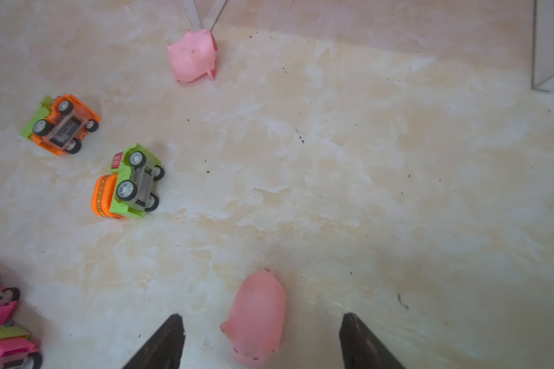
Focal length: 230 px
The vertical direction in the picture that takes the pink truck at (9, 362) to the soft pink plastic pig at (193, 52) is up.
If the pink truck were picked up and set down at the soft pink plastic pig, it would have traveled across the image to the right.
